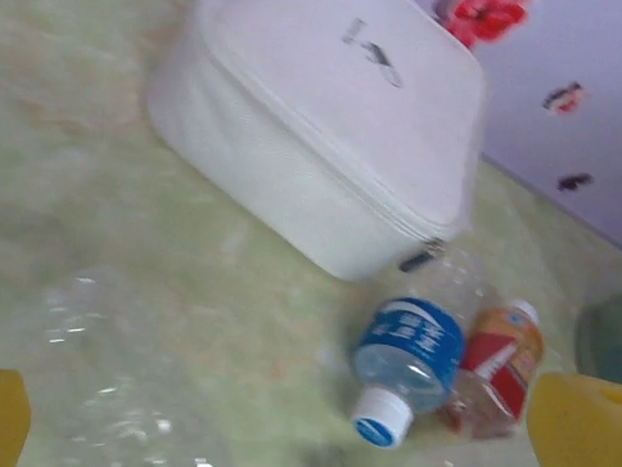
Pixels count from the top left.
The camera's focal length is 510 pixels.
In camera coordinates, the blue-labelled bottle at pixel (411, 350) has a depth of 318 millimetres.
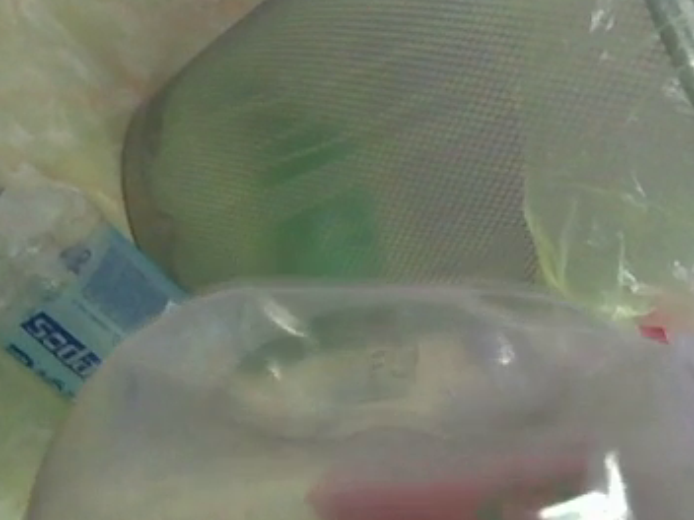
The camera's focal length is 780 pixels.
In camera coordinates, pixel (8, 325) has a depth of 310 millimetres.
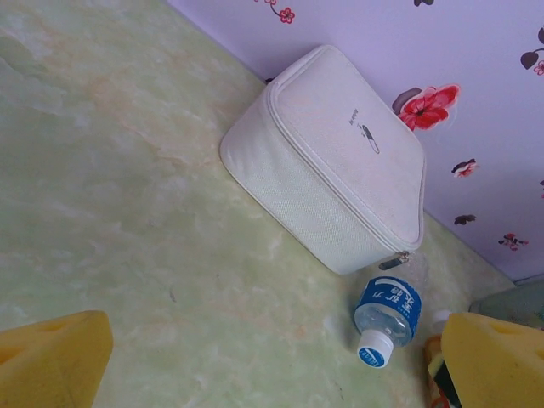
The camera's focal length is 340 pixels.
In camera coordinates, the back wall at pixel (374, 55) has a depth of 477 millimetres.
